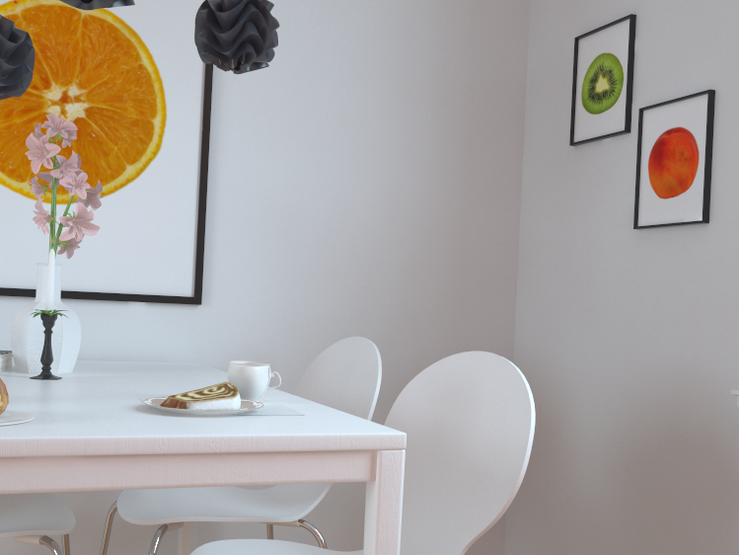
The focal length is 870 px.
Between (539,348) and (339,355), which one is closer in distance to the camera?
(339,355)

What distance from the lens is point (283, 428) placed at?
48.7 inches

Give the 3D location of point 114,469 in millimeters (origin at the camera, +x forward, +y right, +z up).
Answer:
(1091, -323, -244)

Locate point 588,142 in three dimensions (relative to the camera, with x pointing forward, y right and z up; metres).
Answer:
(2.59, 0.64, 0.39)

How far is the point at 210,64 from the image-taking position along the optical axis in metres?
2.44

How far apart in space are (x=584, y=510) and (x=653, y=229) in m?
0.82

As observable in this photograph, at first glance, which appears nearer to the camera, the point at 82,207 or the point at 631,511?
the point at 82,207

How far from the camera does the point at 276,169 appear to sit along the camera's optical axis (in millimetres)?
2541

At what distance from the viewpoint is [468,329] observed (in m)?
2.80

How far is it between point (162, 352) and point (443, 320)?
888mm

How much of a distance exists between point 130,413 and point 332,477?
0.33m

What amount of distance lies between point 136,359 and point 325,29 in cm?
111

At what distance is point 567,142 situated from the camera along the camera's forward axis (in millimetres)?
2679

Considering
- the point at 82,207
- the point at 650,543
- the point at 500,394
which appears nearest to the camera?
the point at 500,394

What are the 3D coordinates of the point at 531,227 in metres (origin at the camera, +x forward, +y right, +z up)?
(2.82, 0.52, 0.16)

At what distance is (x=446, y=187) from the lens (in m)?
2.77

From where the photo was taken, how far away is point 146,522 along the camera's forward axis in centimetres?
188

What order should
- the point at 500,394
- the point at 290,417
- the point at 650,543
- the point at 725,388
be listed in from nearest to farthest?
the point at 290,417 < the point at 500,394 < the point at 725,388 < the point at 650,543

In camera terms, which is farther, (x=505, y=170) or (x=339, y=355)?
(x=505, y=170)

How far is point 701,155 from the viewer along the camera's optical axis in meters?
2.18

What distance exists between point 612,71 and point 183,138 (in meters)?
1.21

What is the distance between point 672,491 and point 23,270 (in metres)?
1.75

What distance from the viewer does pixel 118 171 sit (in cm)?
234
